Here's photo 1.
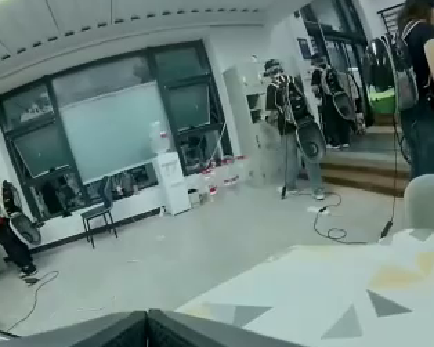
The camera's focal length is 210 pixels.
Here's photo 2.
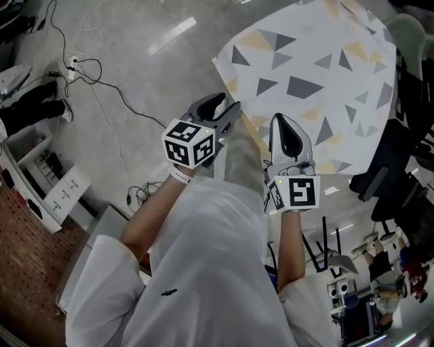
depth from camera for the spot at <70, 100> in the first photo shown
It's roughly 8.4 feet from the lens.
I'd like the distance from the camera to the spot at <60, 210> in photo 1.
8.1 feet or so.
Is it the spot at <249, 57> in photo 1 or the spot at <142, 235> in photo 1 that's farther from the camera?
Farther: the spot at <249, 57> in photo 1
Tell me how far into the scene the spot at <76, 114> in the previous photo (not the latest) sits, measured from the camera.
That's 8.5 feet.
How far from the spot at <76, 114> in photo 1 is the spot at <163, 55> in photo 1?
Roughly 5.4 feet.
